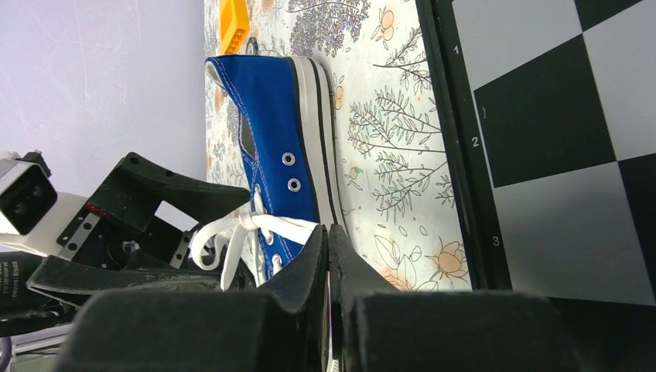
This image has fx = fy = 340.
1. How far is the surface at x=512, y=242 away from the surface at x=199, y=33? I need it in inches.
31.3
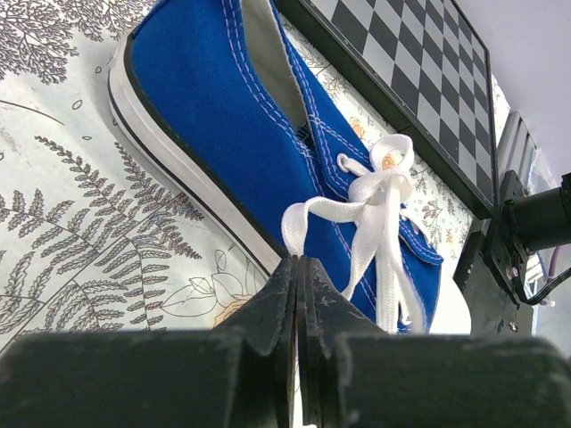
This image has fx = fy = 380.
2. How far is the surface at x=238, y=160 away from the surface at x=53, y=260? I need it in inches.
3.0
